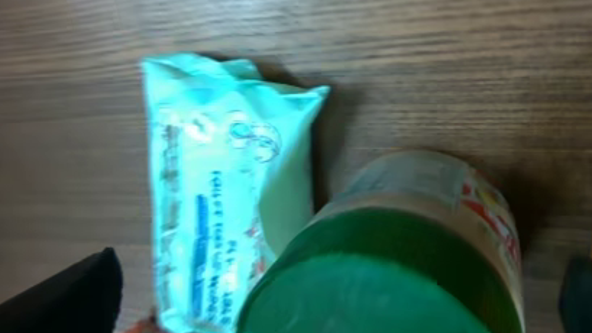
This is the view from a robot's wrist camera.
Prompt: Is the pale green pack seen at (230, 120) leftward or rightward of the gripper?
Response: left

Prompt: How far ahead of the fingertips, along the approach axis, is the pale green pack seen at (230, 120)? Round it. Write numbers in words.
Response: eight centimetres

